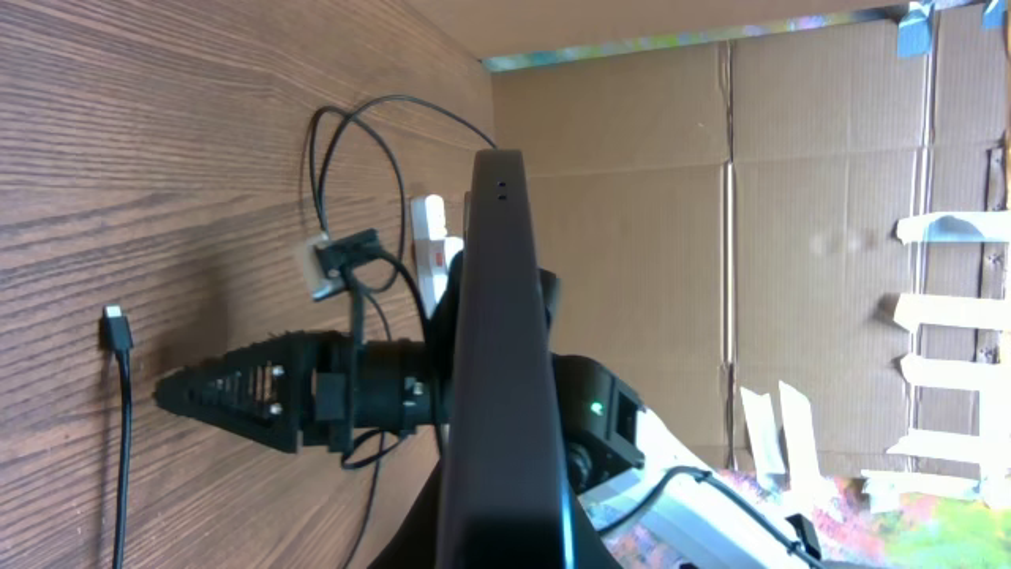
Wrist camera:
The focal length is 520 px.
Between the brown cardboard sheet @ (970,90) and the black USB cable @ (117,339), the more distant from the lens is the brown cardboard sheet.
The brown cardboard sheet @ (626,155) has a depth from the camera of 38.9 inches.
